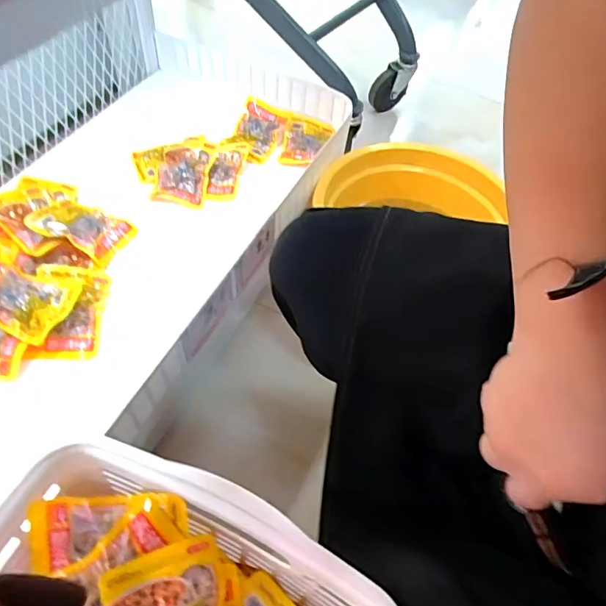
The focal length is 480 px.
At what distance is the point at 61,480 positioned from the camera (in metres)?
0.391

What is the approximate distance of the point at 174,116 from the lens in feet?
2.889

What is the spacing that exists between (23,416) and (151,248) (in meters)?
0.257

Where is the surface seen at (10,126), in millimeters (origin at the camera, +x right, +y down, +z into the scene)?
(-413, -250, 673)

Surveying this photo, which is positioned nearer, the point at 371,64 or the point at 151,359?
the point at 151,359

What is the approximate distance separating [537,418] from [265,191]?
1.862 ft

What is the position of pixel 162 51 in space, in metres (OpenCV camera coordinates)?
(-0.251, -0.448, 0.847)

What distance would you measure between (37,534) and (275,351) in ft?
1.165

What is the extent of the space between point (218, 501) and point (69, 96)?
683 millimetres

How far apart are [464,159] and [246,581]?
2.172ft

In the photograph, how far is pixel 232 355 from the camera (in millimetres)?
652

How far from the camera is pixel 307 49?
0.795 meters

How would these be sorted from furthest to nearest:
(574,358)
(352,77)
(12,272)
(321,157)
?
(352,77)
(321,157)
(12,272)
(574,358)

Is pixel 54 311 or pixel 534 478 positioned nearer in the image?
pixel 534 478

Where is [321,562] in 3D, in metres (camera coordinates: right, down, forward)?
(0.013, 0.184, 0.337)

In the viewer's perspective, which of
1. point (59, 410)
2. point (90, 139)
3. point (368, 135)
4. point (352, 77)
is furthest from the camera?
point (352, 77)

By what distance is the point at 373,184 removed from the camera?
784 millimetres

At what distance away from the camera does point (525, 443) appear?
0.248 m

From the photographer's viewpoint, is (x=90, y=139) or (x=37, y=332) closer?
(x=37, y=332)

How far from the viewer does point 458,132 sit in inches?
38.42

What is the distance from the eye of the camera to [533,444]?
24.4 centimetres

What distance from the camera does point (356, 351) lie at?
0.405 metres

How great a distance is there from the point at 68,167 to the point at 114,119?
147 millimetres
